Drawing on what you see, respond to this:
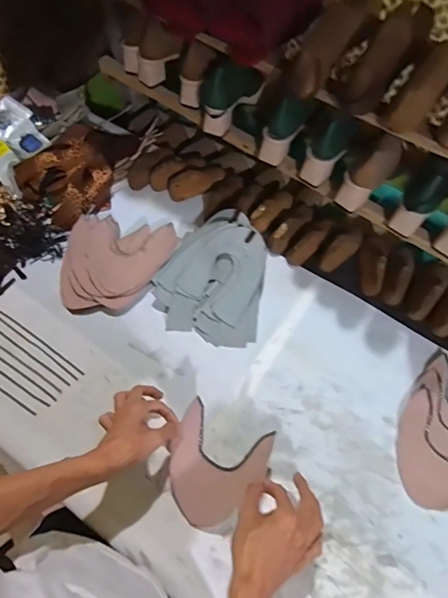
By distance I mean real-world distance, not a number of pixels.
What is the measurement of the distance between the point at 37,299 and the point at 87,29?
0.82 m

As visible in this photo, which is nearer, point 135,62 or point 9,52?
point 135,62

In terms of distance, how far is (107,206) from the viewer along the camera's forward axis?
35.50 inches

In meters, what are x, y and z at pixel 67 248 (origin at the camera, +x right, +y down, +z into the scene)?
(-0.325, -0.104, 0.829)

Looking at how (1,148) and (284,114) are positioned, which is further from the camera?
(1,148)

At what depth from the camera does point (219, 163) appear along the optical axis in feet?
3.23

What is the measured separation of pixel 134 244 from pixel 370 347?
500 millimetres

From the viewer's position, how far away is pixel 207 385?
2.347 ft

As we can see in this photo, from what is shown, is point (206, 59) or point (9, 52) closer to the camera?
point (206, 59)

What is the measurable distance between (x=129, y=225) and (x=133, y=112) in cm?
39.3

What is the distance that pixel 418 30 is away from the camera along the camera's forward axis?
0.62 metres

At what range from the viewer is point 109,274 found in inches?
31.20

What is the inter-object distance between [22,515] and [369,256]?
2.220 ft

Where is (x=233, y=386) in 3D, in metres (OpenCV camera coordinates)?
(0.015, 0.151, 0.715)

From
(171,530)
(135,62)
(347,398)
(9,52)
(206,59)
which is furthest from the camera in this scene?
(9,52)

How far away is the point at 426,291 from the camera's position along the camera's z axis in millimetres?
757

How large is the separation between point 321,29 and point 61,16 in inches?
32.19

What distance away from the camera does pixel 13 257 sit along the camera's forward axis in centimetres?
82.2

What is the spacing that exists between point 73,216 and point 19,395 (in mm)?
382

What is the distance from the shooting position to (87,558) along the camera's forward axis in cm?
51.9

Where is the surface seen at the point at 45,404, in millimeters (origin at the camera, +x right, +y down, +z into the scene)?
(-305, 179, 693)

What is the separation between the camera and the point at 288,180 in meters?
1.03

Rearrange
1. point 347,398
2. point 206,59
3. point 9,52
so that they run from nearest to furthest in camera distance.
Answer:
point 347,398
point 206,59
point 9,52
